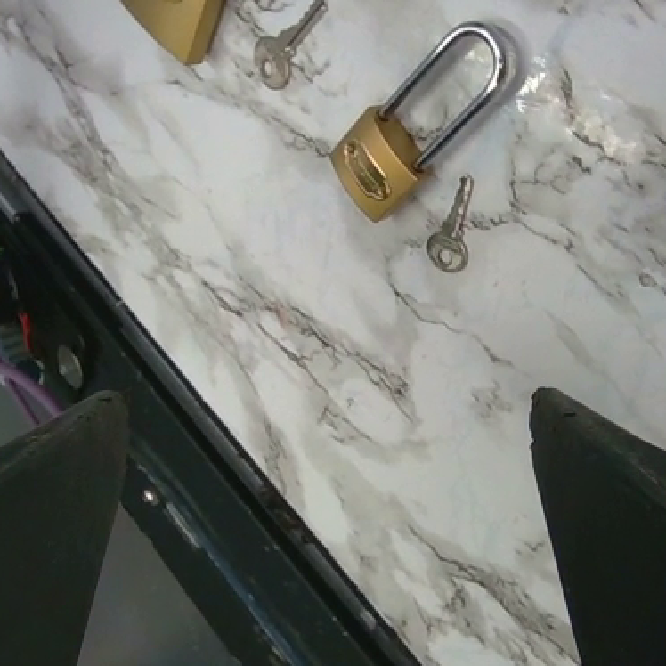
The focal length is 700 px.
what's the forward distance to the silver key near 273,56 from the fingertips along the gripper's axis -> 0.160 m
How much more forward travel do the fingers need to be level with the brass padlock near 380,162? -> 0.103 m
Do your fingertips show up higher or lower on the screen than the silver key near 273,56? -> lower
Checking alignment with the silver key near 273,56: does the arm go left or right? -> left
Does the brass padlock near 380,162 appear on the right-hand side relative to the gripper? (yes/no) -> yes
